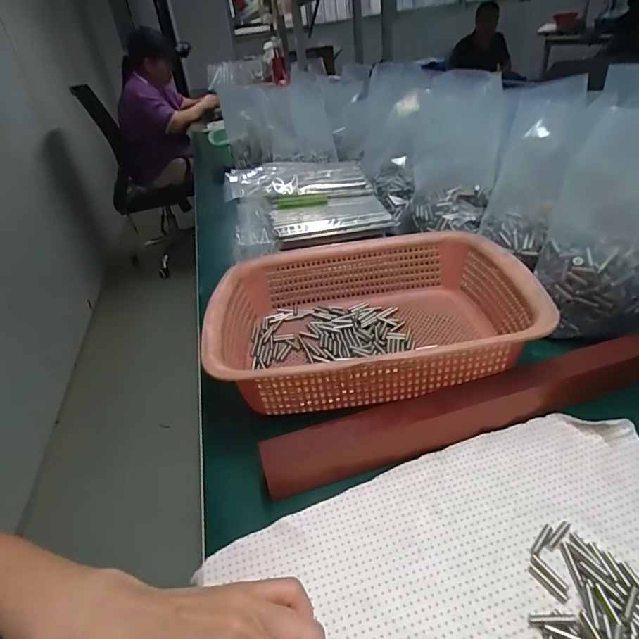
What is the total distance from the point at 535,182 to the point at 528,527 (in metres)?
0.380

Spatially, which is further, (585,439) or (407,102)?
(407,102)

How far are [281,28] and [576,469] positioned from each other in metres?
1.637

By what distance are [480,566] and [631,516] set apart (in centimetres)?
11.0

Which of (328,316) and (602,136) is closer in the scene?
(602,136)

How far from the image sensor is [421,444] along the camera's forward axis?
328mm

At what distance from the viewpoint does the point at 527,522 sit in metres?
0.278

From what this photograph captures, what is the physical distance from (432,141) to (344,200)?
15.3 centimetres

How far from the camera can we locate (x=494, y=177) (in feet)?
1.736

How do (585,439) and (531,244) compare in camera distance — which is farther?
(531,244)

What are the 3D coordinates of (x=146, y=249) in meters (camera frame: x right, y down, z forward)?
(-1.045, -0.422, 2.517)

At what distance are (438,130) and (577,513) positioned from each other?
48.9cm

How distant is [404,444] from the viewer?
325mm

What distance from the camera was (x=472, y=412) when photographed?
0.324 meters

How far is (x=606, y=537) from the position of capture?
26.5 centimetres

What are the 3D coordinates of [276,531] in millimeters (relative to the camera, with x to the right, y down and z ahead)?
(-29, 146, 287)

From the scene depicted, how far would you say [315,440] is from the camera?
0.313 m

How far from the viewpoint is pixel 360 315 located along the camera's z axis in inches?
19.24

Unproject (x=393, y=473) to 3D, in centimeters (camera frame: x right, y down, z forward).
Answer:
(5.6, 11.7, 31.9)

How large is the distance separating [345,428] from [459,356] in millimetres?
106

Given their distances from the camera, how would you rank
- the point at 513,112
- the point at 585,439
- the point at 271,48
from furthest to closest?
the point at 271,48
the point at 513,112
the point at 585,439

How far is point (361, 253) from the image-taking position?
0.494m

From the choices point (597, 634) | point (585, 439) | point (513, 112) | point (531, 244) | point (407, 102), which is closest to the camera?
point (597, 634)
